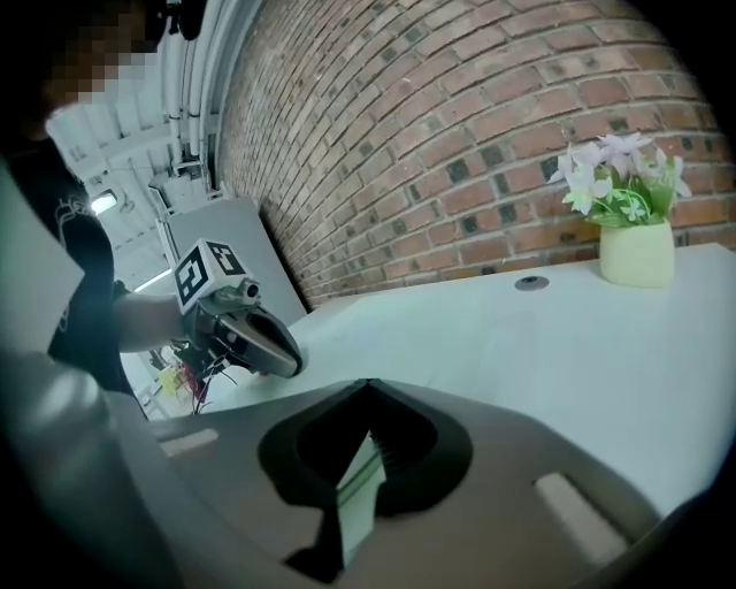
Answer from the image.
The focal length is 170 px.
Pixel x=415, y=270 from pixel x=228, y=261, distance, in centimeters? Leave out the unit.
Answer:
44.1
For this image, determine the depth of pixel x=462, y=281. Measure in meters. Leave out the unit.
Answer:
0.373
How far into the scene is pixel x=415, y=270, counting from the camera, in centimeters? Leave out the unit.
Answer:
49.1
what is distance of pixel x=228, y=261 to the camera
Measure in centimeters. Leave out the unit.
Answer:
18.1
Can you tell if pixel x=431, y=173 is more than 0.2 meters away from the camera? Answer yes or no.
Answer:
yes
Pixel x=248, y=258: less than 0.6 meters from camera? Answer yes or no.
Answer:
no
